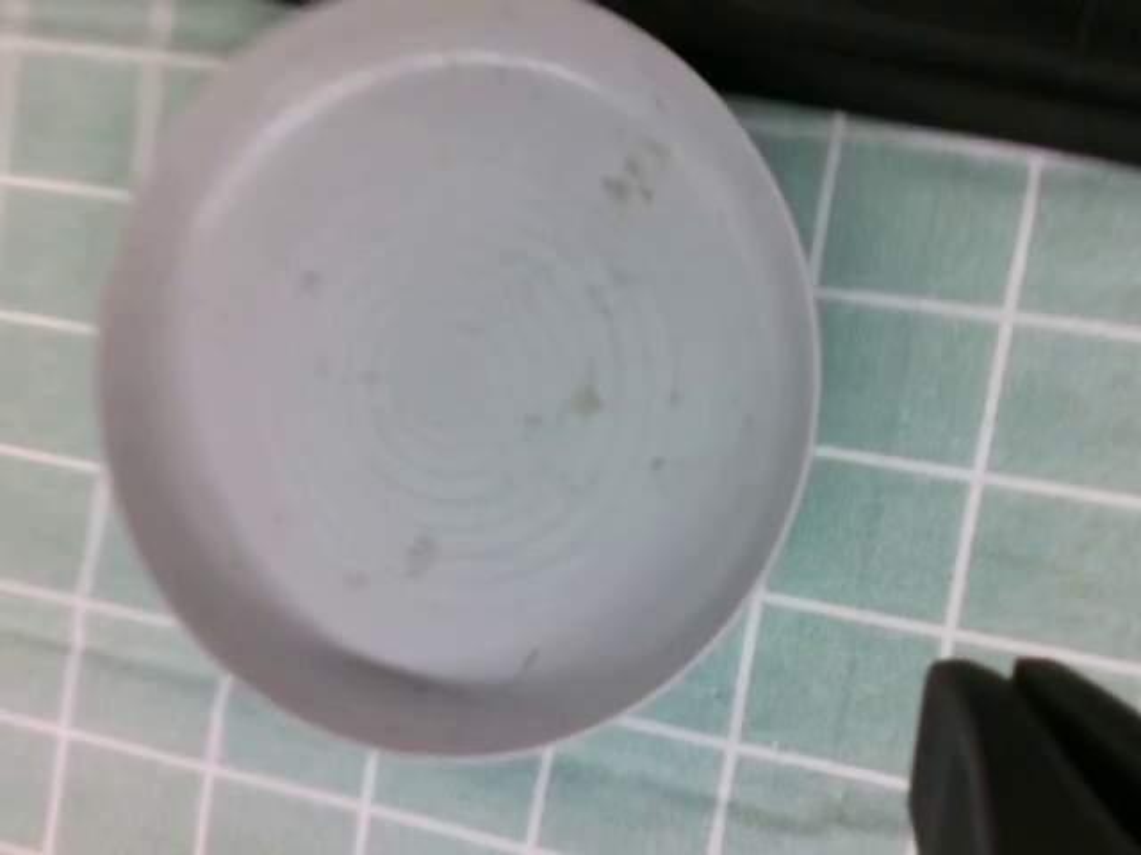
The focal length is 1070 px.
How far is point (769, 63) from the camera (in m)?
0.275
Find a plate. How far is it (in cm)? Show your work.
Position in the image: (460, 360)
Edges: (100, 378), (817, 378)
Apparent size = 817 − 100 = 717 px
Actual size ≈ 19.0 cm
Depth = focal length × actual size ÷ apparent size = 1070 × 19.0 ÷ 717 = 28.4 cm
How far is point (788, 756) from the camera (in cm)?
29.3
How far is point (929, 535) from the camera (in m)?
0.283
